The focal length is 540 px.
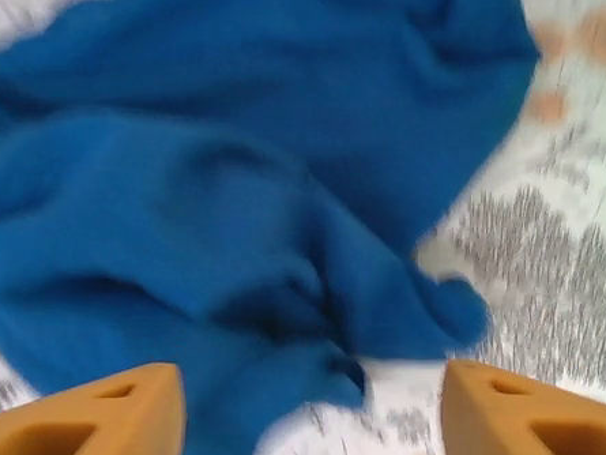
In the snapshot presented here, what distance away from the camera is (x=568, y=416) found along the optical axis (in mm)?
73

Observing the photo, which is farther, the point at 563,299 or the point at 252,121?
the point at 252,121

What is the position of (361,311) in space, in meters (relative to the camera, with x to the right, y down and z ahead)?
(0.027, 0.039, 0.252)

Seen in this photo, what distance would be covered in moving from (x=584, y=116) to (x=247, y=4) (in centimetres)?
20.5

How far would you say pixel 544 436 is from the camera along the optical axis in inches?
2.91

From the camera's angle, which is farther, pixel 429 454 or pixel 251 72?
pixel 251 72

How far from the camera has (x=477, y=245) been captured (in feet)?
0.956

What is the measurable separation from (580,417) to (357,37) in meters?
0.263

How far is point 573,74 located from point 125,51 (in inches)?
10.50

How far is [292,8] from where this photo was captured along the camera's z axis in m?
0.310

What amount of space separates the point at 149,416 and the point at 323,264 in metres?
0.175

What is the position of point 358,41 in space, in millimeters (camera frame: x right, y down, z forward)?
(32, -106, 300)

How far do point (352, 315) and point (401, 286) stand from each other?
0.026 metres

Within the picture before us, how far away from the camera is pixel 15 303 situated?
210 mm

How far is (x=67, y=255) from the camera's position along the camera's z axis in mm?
209

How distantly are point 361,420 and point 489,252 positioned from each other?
11.3 cm

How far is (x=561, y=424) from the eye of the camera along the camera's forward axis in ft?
0.241

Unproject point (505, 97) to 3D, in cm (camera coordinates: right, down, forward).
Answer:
(10.8, -6.9, 28.0)

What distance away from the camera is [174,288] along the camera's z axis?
20.8 centimetres

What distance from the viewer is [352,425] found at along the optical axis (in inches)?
11.45
